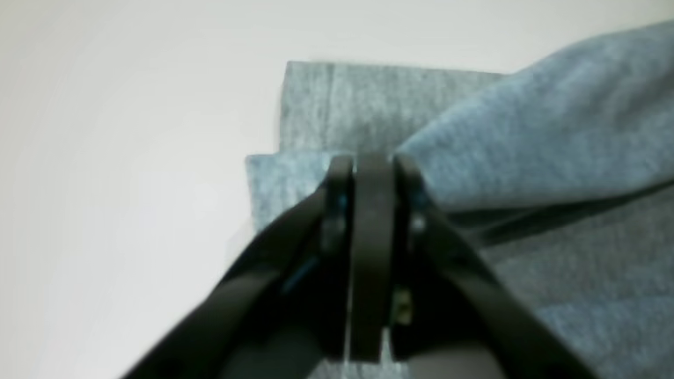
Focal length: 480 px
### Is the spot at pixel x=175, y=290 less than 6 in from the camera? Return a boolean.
False

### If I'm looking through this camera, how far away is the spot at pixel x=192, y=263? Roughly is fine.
9 in

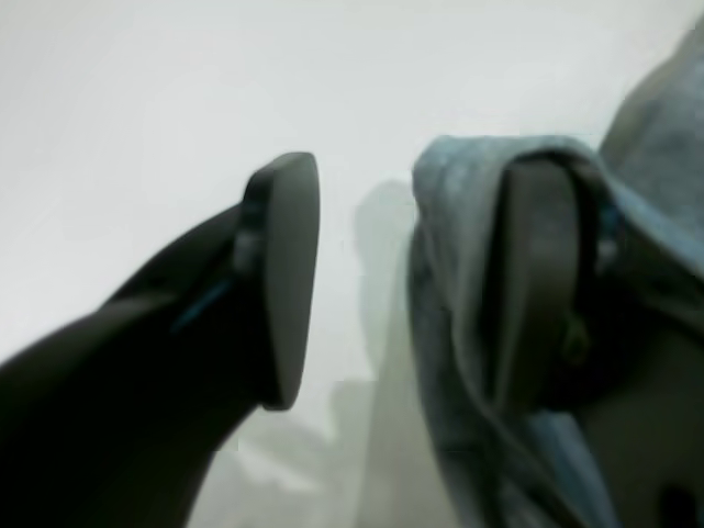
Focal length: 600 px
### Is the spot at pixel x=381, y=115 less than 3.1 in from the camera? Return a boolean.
False

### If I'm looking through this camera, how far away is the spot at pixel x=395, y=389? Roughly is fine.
8 in

